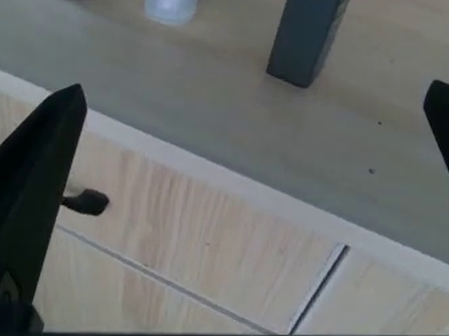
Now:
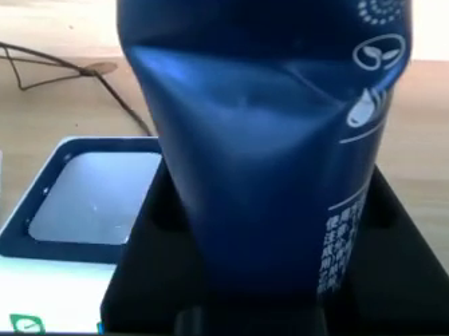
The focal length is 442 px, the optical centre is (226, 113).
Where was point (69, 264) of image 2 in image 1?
out of view
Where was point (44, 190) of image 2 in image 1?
out of view
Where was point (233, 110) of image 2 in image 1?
out of view
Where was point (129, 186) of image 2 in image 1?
out of view
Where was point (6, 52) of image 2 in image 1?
out of view
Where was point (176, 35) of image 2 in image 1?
moved
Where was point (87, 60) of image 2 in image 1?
out of view
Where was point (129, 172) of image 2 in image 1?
out of view
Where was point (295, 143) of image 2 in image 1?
moved
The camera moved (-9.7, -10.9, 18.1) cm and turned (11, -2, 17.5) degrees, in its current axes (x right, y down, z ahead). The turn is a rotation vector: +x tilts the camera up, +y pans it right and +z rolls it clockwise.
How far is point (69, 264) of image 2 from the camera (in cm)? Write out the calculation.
Same point in image 1: out of view, so can't triangulate
Estimated depth ≈ 20.2 cm
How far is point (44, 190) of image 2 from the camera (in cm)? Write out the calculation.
Same point in image 1: out of view, so can't triangulate
Estimated depth ≈ 24.6 cm
